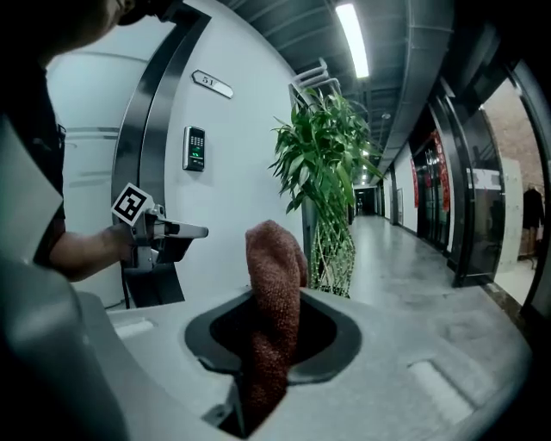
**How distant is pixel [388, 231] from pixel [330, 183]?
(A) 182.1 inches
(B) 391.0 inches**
(A) 182.1 inches

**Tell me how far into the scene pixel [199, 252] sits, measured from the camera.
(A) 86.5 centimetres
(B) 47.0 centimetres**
(B) 47.0 centimetres

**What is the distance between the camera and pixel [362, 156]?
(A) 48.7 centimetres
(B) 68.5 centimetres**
(A) 48.7 centimetres

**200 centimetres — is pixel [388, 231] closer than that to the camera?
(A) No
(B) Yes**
(A) No

